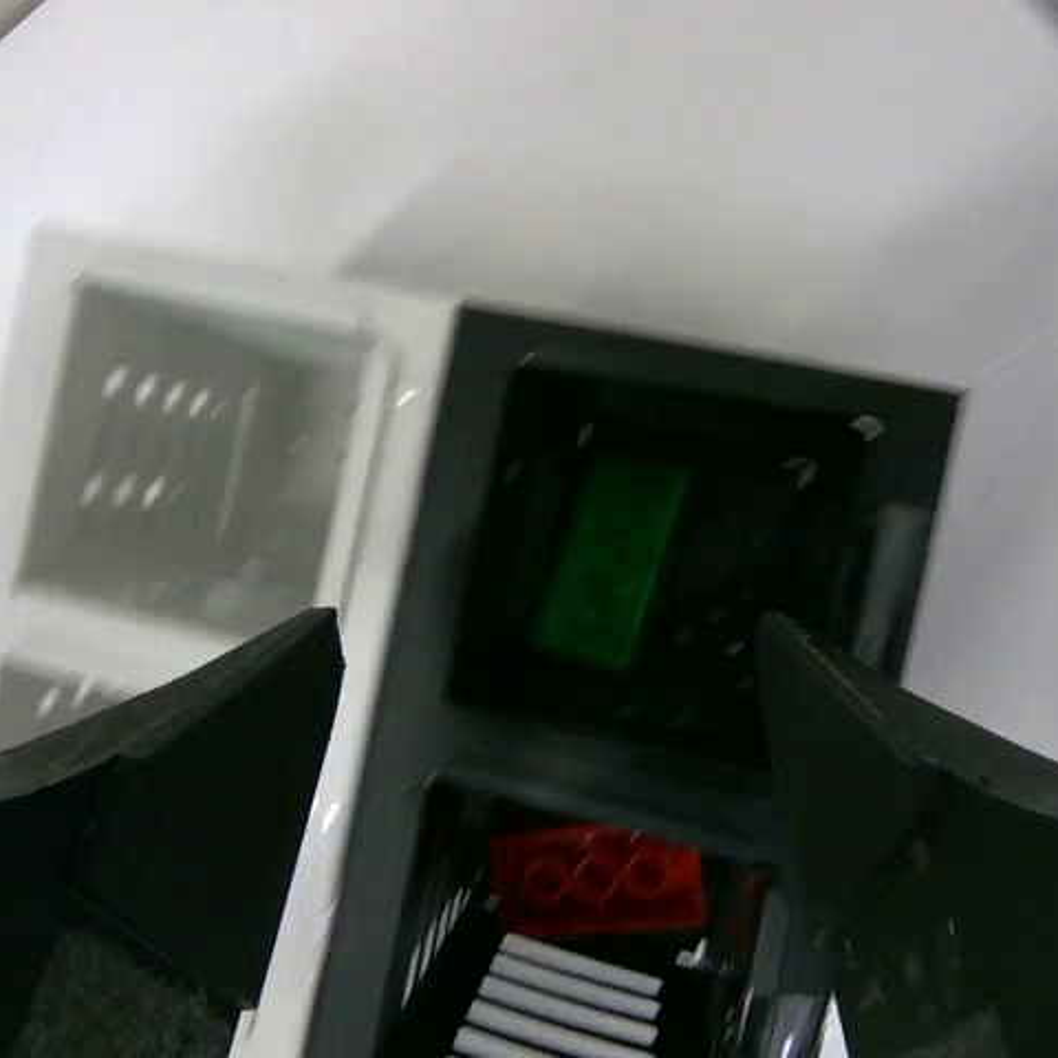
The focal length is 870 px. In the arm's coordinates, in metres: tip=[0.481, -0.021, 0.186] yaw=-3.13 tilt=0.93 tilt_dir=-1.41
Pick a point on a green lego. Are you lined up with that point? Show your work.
Green lego: at (611, 560)
Spot straight below the gripper: (645, 600)
Gap right in the picture ≈ -0.011 m
Gap up in the picture ≈ 0.012 m
Picture right, in the arm's axes = (cos(yaw), sin(yaw)) = (cos(-3.13), sin(-3.13)) = (-1.000, -0.012)
Picture up, in the arm's axes = (-sin(yaw), cos(yaw)) = (0.012, -1.000)
Move = gap right · picture right + gap up · picture up = -0.011 · (-1.000, -0.012) + 0.012 · (0.012, -1.000) = (0.011, -0.012) m
Target = tip + move = (0.481, -0.021) + (0.011, -0.012) = (0.492, -0.033) m
Length of the move = √(0.011² + (-0.012)²) = 0.016 m
Lined up (within 0.02 m)? 0.016 < 0.02, so yes
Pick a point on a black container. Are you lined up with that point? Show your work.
Black container: at (717, 400)
Spot straight below the gripper: (645, 600)
Gap right in the picture ≈ 0.028 m
Gap up in the picture ≈ 0.047 m
Picture right, in the arm's axes = (cos(yaw), sin(yaw)) = (cos(-3.13), sin(-3.13)) = (-1.000, -0.012)
Picture up, in the arm's axes = (-sin(yaw), cos(yaw)) = (0.012, -1.000)
Move = gap right · picture right + gap up · picture up = 0.028 · (-1.000, -0.012) + 0.047 · (0.012, -1.000) = (-0.027, -0.047) m
Target = tip + move = (0.481, -0.021) + (-0.027, -0.047) = (0.454, -0.068) m
Length of the move = √((-0.027)² + (-0.047)²) = 0.054 m
Lined up (within 0.02 m)? 0.054 ≥ 0.02, so no
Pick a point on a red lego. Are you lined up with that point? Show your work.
Red lego: at (600, 880)
Spot straight below the gripper: (645, 600)
Gap right in the picture ≈ -0.010 m
Gap up in the picture ≈ -0.082 m
Picture right, in the arm's axes = (cos(yaw), sin(yaw)) = (cos(-3.13), sin(-3.13)) = (-1.000, -0.012)
Picture up, in the arm's axes = (-sin(yaw), cos(yaw)) = (0.012, -1.000)
Move = gap right · picture right + gap up · picture up = -0.010 · (-1.000, -0.012) + (-0.082) · (0.012, -1.000) = (0.009, 0.082) m
Target = tip + move = (0.481, -0.021) + (0.009, 0.082) = (0.490, 0.061) m
Length of the move = √(0.009² + 0.082²) = 0.082 m
Lined up (within 0.02 m)? 0.082 ≥ 0.02, so no
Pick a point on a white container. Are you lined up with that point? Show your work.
White container: at (186, 441)
Spot straight below the gripper: (645, 600)
Gap right in the picture ≈ -0.125 m
Gap up in the picture ≈ 0.045 m
Picture right, in the arm's axes = (cos(yaw), sin(yaw)) = (cos(-3.13), sin(-3.13)) = (-1.000, -0.012)
Picture up, in the arm's axes = (-sin(yaw), cos(yaw)) = (0.012, -1.000)
Move = gap right · picture right + gap up · picture up = -0.125 · (-1.000, -0.012) + 0.045 · (0.012, -1.000) = (0.126, -0.043) m
Target = tip + move = (0.481, -0.021) + (0.126, -0.043) = (0.607, -0.064) m
Length of the move = √(0.126² + (-0.043)²) = 0.133 m
Lined up (within 0.02 m)? 0.133 ≥ 0.02, so no
